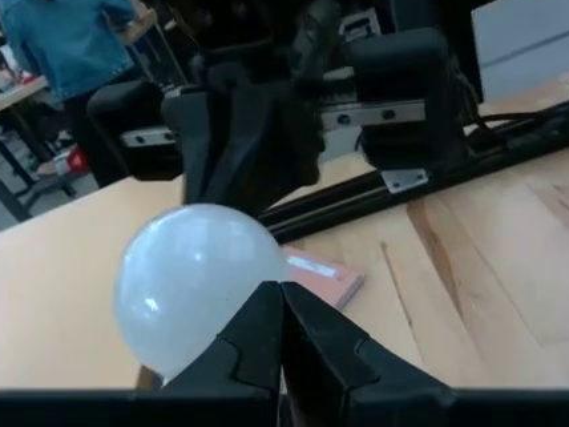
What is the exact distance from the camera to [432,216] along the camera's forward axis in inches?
21.24

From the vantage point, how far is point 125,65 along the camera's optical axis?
6.697 feet

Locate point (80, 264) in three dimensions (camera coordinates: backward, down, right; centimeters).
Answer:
(-78.1, 9.6, -38.8)

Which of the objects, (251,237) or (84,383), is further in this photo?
(84,383)

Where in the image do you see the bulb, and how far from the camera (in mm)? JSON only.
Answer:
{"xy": [190, 281], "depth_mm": 115}

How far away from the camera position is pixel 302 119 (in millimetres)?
201

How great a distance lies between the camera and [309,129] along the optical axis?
206 mm

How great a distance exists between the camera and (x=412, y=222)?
1.783 ft

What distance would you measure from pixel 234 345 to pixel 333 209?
53.5 centimetres

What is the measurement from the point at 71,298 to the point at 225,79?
625 millimetres

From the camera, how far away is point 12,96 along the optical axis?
1.97 meters

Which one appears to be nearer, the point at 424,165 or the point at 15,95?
the point at 424,165

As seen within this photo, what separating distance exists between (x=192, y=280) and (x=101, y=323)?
568mm

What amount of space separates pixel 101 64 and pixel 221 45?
6.498 feet

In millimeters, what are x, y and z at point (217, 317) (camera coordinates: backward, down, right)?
(-114, 28, -18)

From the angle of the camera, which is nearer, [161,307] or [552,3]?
[161,307]

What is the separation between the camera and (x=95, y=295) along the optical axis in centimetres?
67.4

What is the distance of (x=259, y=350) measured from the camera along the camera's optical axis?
0.07 meters
